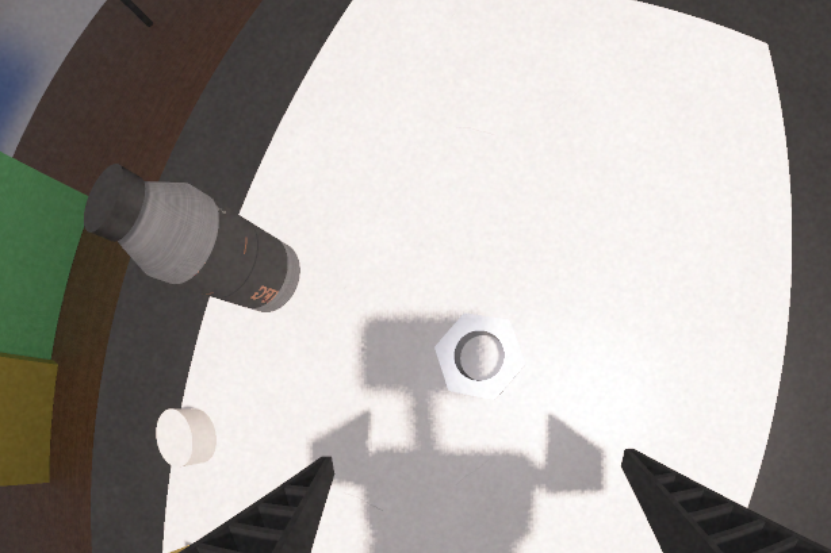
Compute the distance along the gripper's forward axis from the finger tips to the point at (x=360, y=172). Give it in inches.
6.5

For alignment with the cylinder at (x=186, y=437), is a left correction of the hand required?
yes

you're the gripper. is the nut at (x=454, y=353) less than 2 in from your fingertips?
no

